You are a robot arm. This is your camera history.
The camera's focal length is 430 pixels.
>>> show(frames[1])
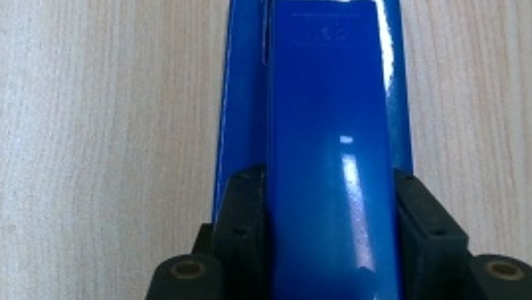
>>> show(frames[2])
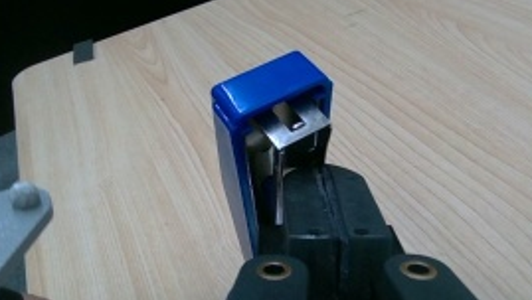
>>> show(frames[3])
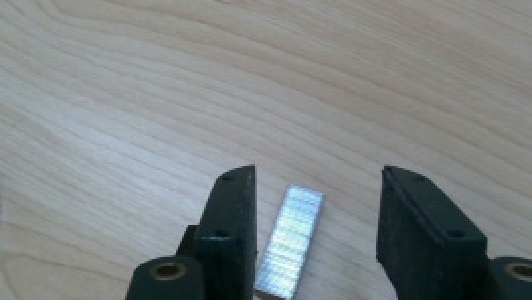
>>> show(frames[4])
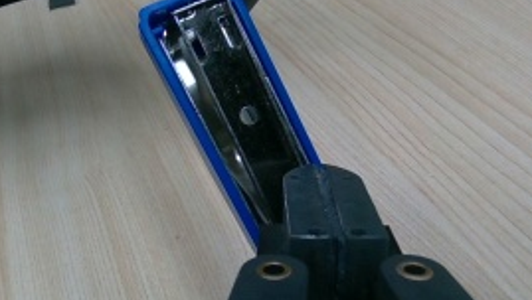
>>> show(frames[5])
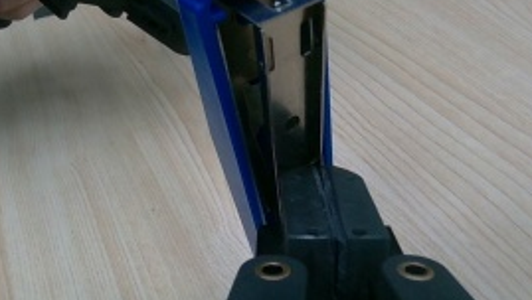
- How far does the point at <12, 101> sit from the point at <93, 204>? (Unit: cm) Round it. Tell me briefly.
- About 13 cm apart.
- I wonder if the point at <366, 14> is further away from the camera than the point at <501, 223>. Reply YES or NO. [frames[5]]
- YES.
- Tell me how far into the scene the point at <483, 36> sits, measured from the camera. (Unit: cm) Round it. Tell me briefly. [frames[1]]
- The point at <483, 36> sits about 13 cm away.
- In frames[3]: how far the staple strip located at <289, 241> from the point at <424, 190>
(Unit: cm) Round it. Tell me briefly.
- 6 cm or so.
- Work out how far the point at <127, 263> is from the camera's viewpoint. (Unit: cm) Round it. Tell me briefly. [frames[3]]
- 14 cm, roughly.
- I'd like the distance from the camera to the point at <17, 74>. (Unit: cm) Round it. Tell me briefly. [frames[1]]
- I'd estimate 13 cm.
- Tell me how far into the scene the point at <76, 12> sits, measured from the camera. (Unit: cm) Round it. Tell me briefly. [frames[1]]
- I'd estimate 13 cm.
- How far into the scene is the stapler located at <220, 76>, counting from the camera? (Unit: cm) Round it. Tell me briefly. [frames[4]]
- 10 cm or so.
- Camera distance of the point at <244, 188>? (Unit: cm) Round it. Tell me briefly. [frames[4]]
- It's roughly 10 cm from the lens.
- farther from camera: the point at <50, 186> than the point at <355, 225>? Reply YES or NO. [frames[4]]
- YES.
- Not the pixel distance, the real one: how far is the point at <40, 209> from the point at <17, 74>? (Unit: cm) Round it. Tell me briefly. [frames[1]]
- Just about 4 cm.
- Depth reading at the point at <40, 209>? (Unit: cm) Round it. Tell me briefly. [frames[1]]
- Somewhere near 13 cm.
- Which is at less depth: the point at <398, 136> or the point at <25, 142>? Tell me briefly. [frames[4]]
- Going with the point at <398, 136>.
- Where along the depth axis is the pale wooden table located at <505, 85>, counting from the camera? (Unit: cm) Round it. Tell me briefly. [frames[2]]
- 29 cm from the camera.
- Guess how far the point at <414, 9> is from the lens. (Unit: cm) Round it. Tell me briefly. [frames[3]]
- Roughly 18 cm from the viewpoint.
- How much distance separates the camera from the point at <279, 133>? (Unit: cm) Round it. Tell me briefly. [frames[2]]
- The point at <279, 133> sits about 10 cm away.
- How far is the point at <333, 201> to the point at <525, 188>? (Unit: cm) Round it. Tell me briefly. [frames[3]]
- Close to 7 cm.
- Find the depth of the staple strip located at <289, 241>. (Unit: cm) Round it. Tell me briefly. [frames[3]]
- About 13 cm.
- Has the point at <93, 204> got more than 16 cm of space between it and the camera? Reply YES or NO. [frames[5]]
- YES.
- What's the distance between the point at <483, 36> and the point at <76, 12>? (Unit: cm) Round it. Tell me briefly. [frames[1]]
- I get 12 cm.
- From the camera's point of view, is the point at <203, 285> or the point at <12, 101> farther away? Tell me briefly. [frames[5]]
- The point at <12, 101> lies farther out.
